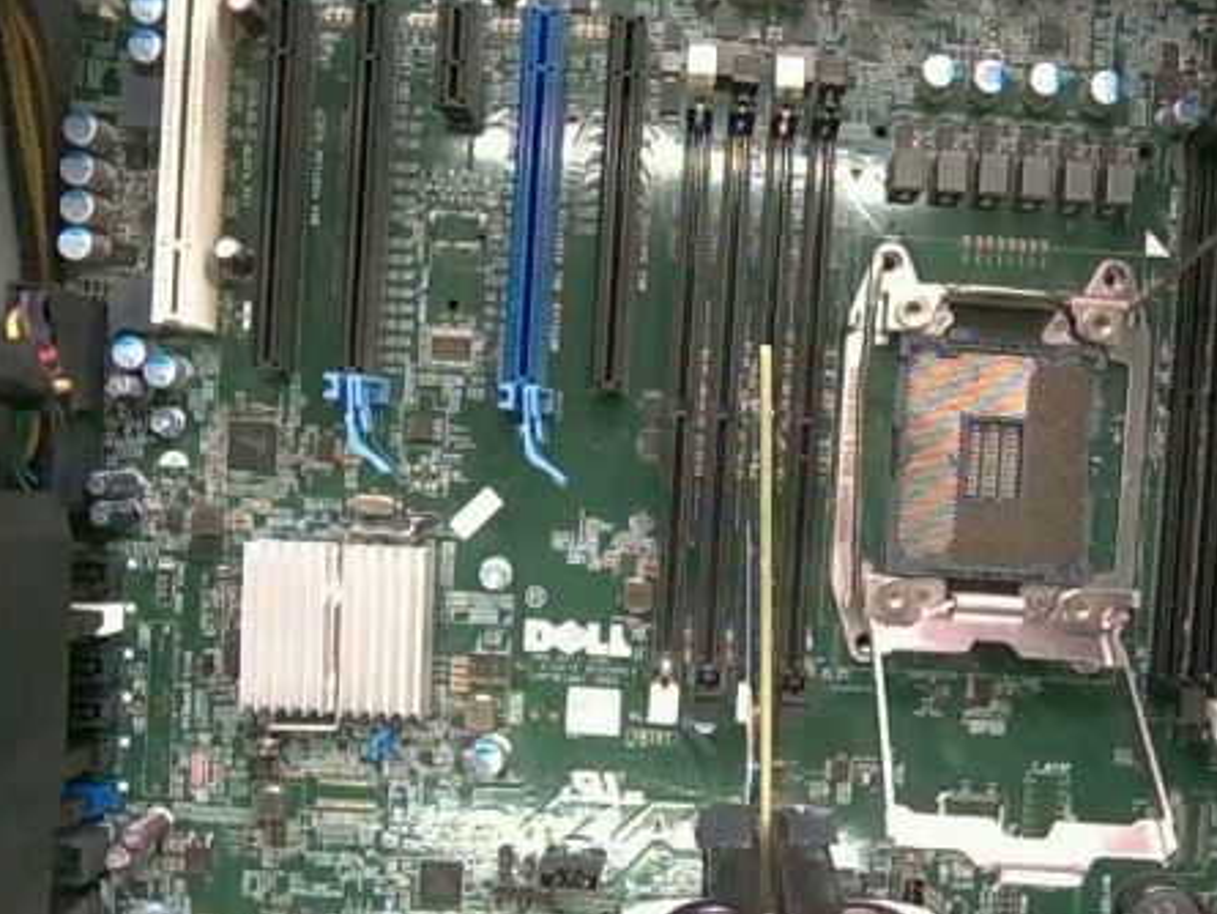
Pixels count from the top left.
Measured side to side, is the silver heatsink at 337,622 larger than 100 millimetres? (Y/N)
N
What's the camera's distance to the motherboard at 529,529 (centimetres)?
Maybe 26.7 centimetres.
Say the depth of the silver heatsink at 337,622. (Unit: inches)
That's 10.3 inches.
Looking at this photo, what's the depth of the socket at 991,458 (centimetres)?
Looks like 26.8 centimetres.
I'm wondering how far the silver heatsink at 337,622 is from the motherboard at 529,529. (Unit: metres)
Best guess: 0.051 metres.
